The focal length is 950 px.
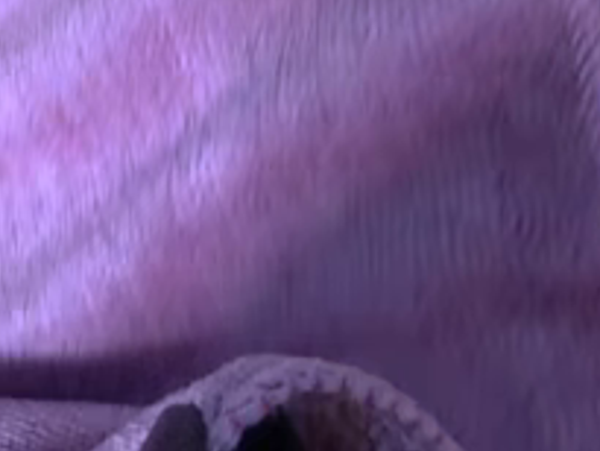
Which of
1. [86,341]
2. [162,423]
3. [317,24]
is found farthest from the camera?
[86,341]

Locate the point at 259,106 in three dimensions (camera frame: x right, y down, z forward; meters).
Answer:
(-0.007, -0.019, 0.154)

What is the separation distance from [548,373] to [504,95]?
4.0cm

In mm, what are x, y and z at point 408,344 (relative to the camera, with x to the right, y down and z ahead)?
(16, 18, 149)

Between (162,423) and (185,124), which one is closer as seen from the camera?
(162,423)

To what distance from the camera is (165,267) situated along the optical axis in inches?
6.49

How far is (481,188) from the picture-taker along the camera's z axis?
5.59 inches

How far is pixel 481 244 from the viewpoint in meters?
0.143

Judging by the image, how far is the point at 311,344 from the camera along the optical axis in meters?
0.155

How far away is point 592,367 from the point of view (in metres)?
0.138

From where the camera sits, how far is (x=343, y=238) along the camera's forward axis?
0.496 feet

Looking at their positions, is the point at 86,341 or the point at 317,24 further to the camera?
the point at 86,341

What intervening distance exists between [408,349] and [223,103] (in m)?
0.049

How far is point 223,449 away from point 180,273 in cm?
7.9

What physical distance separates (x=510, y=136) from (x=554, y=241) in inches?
0.63

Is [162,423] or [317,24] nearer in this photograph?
[162,423]

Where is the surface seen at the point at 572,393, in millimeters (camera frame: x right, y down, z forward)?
(38, 23, 140)

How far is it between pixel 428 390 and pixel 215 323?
37 mm

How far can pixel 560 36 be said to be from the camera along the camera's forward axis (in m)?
0.135

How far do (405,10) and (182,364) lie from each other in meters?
0.071

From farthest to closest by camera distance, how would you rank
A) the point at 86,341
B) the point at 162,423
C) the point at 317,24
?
the point at 86,341 → the point at 317,24 → the point at 162,423

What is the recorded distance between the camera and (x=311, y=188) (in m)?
0.152

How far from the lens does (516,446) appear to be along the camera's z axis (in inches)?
5.67
